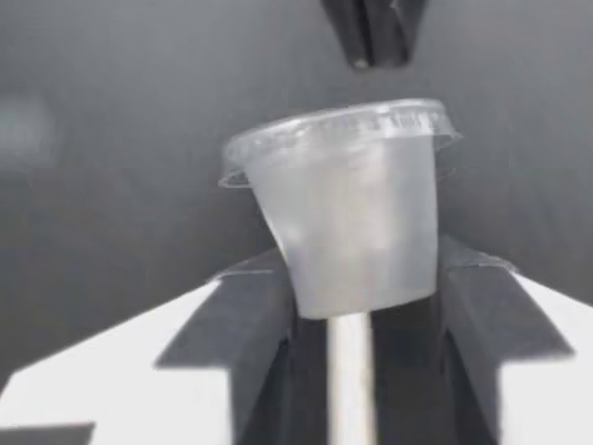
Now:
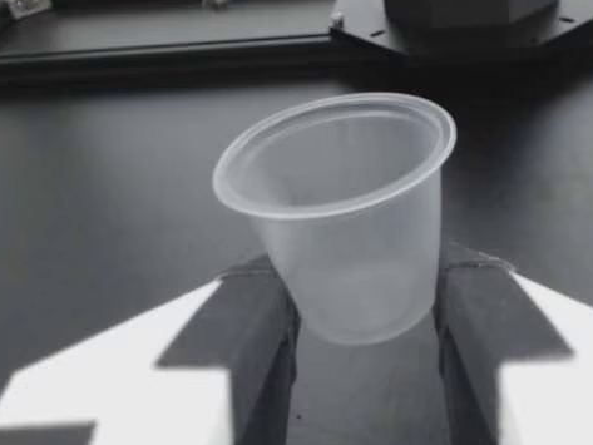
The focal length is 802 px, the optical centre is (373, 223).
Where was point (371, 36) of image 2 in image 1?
out of view
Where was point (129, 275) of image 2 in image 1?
out of view
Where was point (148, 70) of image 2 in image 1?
out of view
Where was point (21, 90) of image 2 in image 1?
out of view
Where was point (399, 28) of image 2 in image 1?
out of view
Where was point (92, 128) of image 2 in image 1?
out of view
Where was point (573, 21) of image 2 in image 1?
out of view
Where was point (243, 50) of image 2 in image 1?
out of view
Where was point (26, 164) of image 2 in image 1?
out of view
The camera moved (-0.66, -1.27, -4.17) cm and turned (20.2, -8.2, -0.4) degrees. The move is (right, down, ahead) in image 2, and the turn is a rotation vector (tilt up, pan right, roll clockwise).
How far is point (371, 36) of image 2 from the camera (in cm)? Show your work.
In image 1: out of view, so can't triangulate
Depth ≈ 54.7 cm
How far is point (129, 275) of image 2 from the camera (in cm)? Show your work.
In image 1: out of view, so can't triangulate
Depth ≈ 39.7 cm
